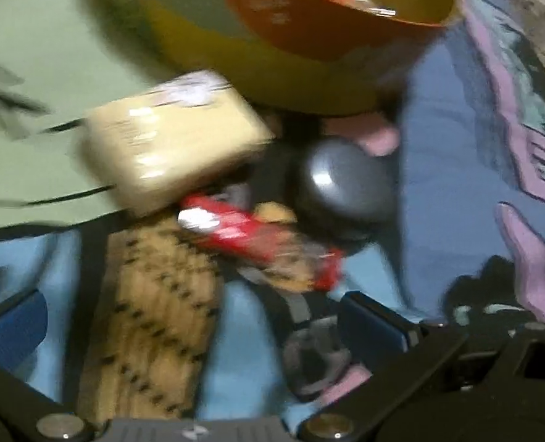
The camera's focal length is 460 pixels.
I'd like the distance from the camera to pixel (308, 405). (Unit: centimetres)
From the look of it, pixel (308, 405) is 18.8 centimetres from the camera.
Given 38 centimetres, is pixel (18, 278) nearer the camera than that? (Y/N)
Y
Give me the depth of pixel (40, 166). (Unit: centimetres)
Along the camera's viewing axis, pixel (40, 166) is 19.1 centimetres out.
Which one is more distant from the lens: pixel (445, 127) or pixel (115, 359)?
Of pixel (445, 127) and pixel (115, 359), the one with the larger depth is pixel (445, 127).
Tell me the distance between the camera and pixel (489, 147). (Unit: centimetres)
The camera is separated from pixel (489, 147) by 34.2 centimetres.
